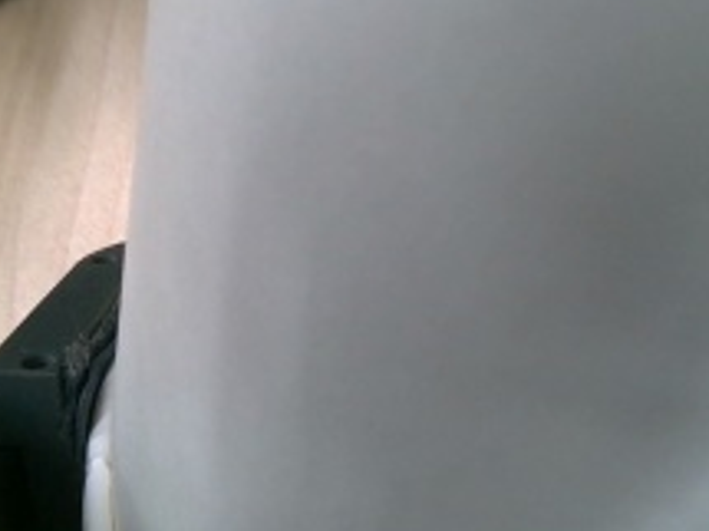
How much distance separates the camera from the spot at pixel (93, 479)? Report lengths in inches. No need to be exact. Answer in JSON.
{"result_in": 3}
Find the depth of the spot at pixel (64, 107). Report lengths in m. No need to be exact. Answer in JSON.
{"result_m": 0.17}
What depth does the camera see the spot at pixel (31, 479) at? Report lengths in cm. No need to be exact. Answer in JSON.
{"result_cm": 7}
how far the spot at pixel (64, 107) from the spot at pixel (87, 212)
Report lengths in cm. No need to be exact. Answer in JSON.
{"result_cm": 3}
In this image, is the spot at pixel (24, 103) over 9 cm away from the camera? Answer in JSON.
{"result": true}
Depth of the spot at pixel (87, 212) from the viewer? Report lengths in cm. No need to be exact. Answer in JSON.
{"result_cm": 17}
